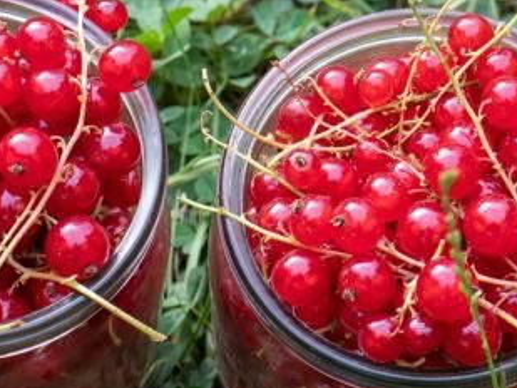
| true width of the red currant berry at <77, 248> | 1.1 centimetres |
| dist the red currant berry at <77, 248> to the red currant stem at <479, 121> | 7.3 centimetres |
| range to the red currant stem at <479, 121> | 40.0 centimetres |
